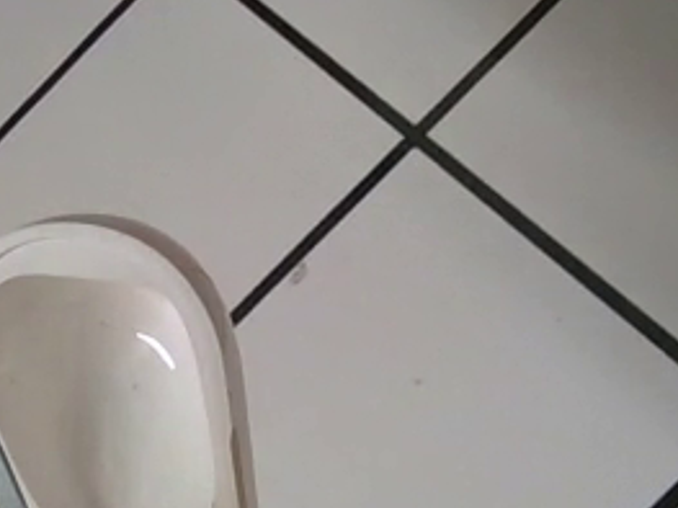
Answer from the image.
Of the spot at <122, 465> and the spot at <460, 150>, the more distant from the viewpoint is the spot at <460, 150>.
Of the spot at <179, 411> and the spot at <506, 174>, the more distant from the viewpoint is the spot at <506, 174>.
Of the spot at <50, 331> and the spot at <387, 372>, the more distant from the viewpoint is the spot at <387, 372>.
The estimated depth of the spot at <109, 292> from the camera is 0.100 m.
